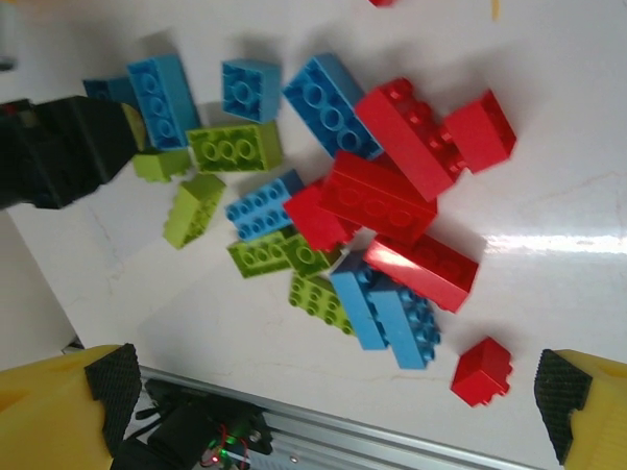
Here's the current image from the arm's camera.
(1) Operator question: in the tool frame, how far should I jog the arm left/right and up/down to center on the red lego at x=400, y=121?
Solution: 3.1 cm to the right, 2.4 cm up
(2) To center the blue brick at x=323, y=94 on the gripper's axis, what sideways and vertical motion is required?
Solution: 0.7 cm to the left, 3.2 cm up
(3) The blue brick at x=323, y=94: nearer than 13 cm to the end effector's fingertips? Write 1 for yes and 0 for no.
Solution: 0
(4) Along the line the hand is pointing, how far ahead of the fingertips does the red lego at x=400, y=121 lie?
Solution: 13.7 cm
